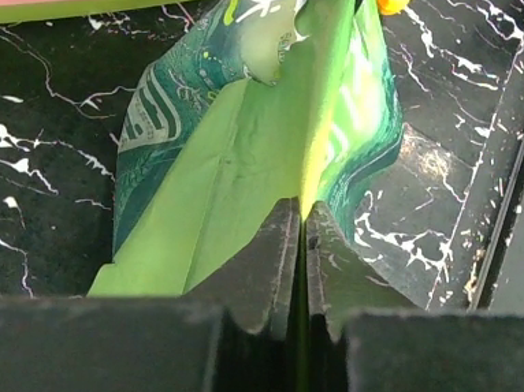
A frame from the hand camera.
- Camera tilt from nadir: 18 degrees
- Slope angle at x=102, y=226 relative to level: 0 degrees
